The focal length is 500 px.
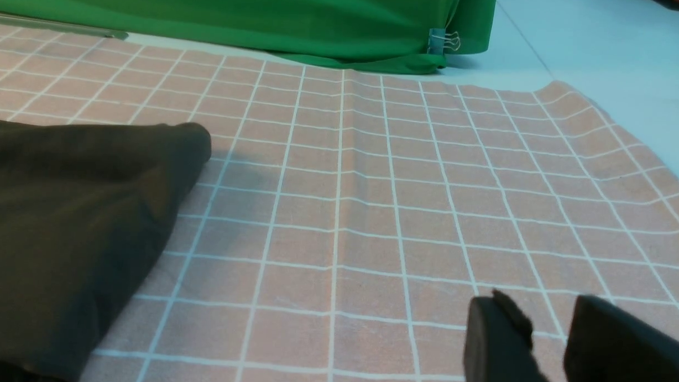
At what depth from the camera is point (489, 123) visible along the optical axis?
53.3 cm

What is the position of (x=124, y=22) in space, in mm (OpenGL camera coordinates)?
(-261, 204, -613)

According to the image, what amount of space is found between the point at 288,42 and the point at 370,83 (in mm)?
118

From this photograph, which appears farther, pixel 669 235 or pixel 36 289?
pixel 669 235

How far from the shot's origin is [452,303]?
317mm

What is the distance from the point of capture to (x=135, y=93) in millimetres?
496

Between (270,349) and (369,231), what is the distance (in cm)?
12.4

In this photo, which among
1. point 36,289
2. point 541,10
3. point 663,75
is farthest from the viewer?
point 541,10

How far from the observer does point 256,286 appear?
31.0 cm

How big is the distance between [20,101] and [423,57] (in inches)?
17.05

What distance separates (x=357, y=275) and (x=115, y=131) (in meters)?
0.19

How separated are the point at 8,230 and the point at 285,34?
1.358 ft

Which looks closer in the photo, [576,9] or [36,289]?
[36,289]

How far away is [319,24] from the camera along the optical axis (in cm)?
60.4

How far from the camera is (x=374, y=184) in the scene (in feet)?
1.36

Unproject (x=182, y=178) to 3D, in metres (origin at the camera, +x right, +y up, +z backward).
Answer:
(-0.107, 0.008, -0.344)

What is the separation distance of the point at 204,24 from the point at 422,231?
403 mm

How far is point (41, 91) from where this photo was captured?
47.9cm

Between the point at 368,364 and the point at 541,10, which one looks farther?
the point at 541,10

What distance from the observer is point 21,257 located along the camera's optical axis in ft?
0.85

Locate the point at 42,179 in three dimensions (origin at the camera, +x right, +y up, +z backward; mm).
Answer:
(-192, 7, -326)

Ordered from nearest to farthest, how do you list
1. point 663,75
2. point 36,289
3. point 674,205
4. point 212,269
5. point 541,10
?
point 36,289
point 212,269
point 674,205
point 663,75
point 541,10

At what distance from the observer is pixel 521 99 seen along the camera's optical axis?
23.26 inches
